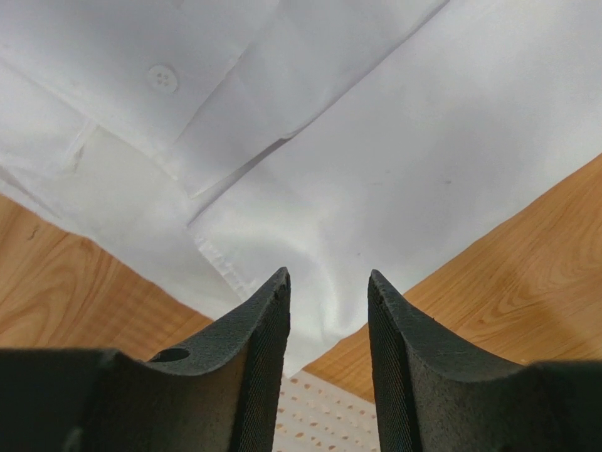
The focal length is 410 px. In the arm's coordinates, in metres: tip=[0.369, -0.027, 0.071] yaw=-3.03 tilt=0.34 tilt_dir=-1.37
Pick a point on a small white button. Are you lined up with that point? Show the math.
Small white button: pixel (162, 77)
Where the gripper would land: (334, 205)
Gap right in the picture ≈ -0.072 m
Gap up in the picture ≈ 0.060 m
Picture right, in the arm's axes = (cos(yaw), sin(yaw)) = (cos(-3.03), sin(-3.03)) = (-0.994, -0.111)
Picture up, in the arm's axes = (-sin(yaw), cos(yaw)) = (0.111, -0.994)
Move = gap right × picture right + gap up × picture up = -0.072 × (-0.994, -0.111) + 0.060 × (0.111, -0.994) = (0.078, -0.052) m
Goal = tip + move = (0.369, -0.027) + (0.078, -0.052) = (0.447, -0.079) m
Distance to move = √(0.078² + (-0.052)²) = 0.094 m
Lined up (within 0.02 m)? 0.094 ≥ 0.02, so no
